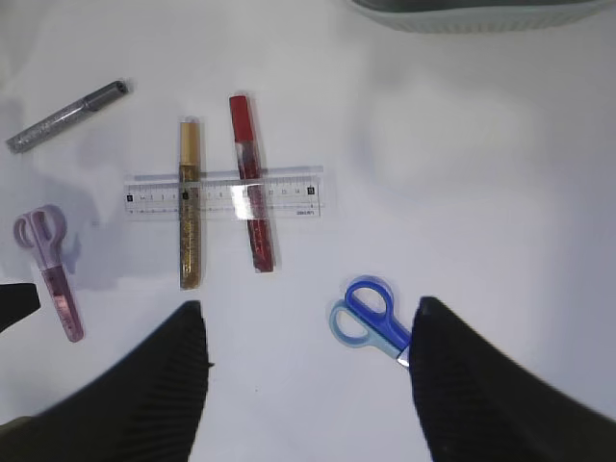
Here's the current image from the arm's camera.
Looking at this wrist-camera photo, should the end effector go up or down to be pointed right at the blue scissors @ (386, 334)? Format: JSON -> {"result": "down"}
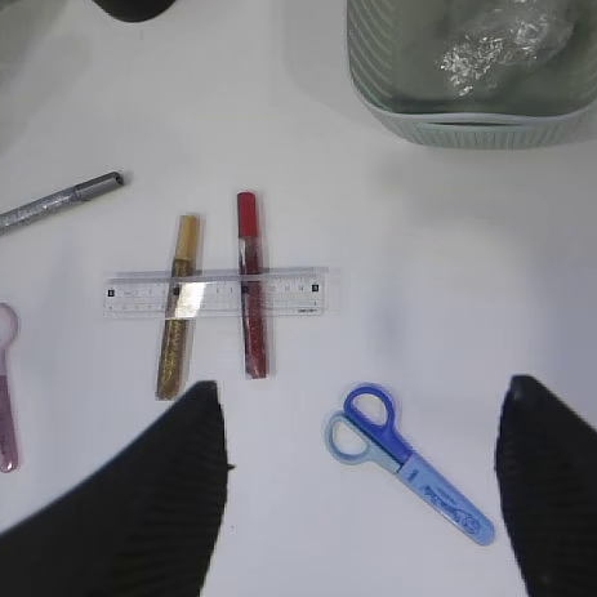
Looking at this wrist-camera photo, should the end effector go up or down to be pointed right at the blue scissors @ (388, 449)? Format: JSON -> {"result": "down"}
